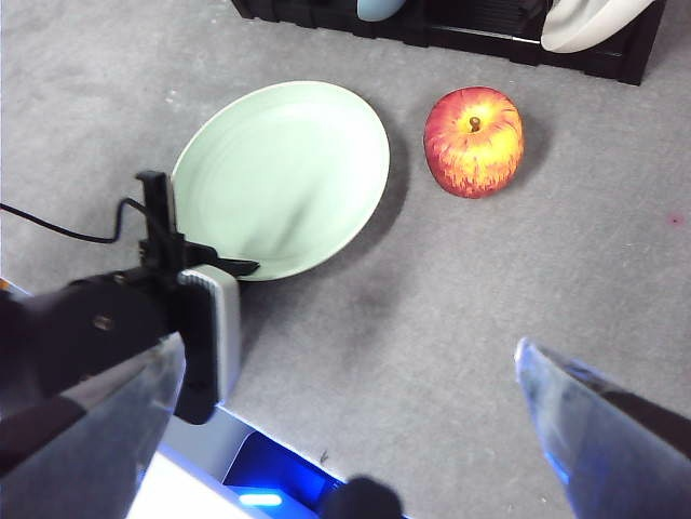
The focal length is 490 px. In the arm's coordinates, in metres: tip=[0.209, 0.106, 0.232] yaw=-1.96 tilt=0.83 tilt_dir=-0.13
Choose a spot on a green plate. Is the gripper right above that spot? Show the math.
Green plate: at (279, 181)
Where the gripper would land: (439, 429)
Offset right in the picture: about -0.131 m
Offset up in the picture: about 0.215 m
Picture right, in the arm's axes = (cos(yaw), sin(yaw)) = (cos(-1.96), sin(-1.96)) = (-0.379, -0.925)
Picture up, in the arm's axes = (-sin(yaw), cos(yaw)) = (0.925, -0.379)
Move = offset right * picture right + offset up * picture up = -0.131 * (-0.379, -0.925) + 0.215 * (0.925, -0.379) = (0.249, 0.040) m
Goal = tip + move = (0.209, 0.106) + (0.249, 0.040) = (0.458, 0.146) m
Length of the move = sqrt(0.249^2 + 0.040^2) = 0.252 m
Lined up (within 0.02 m)? 0.252 >= 0.02, so no
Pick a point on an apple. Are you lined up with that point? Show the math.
Apple: at (473, 129)
Where the gripper would land: (439, 429)
Offset right in the picture: about 0.042 m
Offset up in the picture: about 0.190 m
Picture right, in the arm's axes = (cos(yaw), sin(yaw)) = (cos(-1.96), sin(-1.96)) = (-0.379, -0.925)
Picture up, in the arm's axes = (-sin(yaw), cos(yaw)) = (0.925, -0.379)
Move = offset right * picture right + offset up * picture up = 0.042 * (-0.379, -0.925) + 0.190 * (0.925, -0.379) = (0.160, -0.111) m
Goal = tip + move = (0.209, 0.106) + (0.160, -0.111) = (0.369, -0.005) m
Length of the move = sqrt(0.160^2 + (-0.111)^2) = 0.195 m
Lined up (within 0.02 m)? 0.195 >= 0.02, so no
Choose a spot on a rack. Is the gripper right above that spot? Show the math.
Rack: at (495, 27)
Where the gripper would land: (439, 429)
Offset right in the picture: about 0.069 m
Offset up in the picture: about 0.315 m
Picture right, in the arm's axes = (cos(yaw), sin(yaw)) = (cos(-1.96), sin(-1.96)) = (-0.379, -0.925)
Picture up, in the arm's axes = (-sin(yaw), cos(yaw)) = (0.925, -0.379)
Move = offset right * picture right + offset up * picture up = 0.069 * (-0.379, -0.925) + 0.315 * (0.925, -0.379) = (0.265, -0.183) m
Goal = tip + move = (0.209, 0.106) + (0.265, -0.183) = (0.474, -0.077) m
Length of the move = sqrt(0.265^2 + (-0.183)^2) = 0.322 m
Lined up (within 0.02 m)? 0.322 >= 0.02, so no
